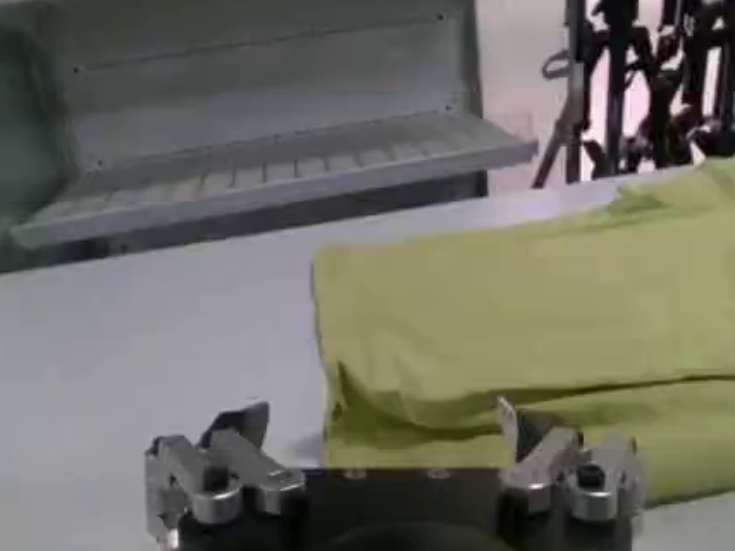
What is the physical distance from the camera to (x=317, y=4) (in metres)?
1.188

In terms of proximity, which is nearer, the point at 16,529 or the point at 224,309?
the point at 16,529

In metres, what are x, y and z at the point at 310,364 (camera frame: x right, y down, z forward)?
(-0.034, 0.052, 0.335)

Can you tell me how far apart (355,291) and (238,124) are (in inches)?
37.54

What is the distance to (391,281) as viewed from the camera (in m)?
0.416

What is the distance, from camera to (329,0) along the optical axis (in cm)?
118.9

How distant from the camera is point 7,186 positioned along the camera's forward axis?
37.77 inches

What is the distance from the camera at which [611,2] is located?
1.093 m

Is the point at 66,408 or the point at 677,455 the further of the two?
the point at 66,408

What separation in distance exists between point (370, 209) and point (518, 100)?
0.436 metres

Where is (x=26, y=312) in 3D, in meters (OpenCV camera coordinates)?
(-0.279, 0.030, 0.453)

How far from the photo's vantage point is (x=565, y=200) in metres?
0.535

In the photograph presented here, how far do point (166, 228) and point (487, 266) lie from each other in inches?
38.91

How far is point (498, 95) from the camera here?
1333 mm

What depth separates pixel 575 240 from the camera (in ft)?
1.468

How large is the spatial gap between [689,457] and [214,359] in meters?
0.257

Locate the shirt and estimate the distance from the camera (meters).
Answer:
[608,300], 0.360 meters

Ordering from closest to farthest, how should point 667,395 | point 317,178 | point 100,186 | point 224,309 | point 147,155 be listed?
point 667,395 → point 224,309 → point 317,178 → point 100,186 → point 147,155
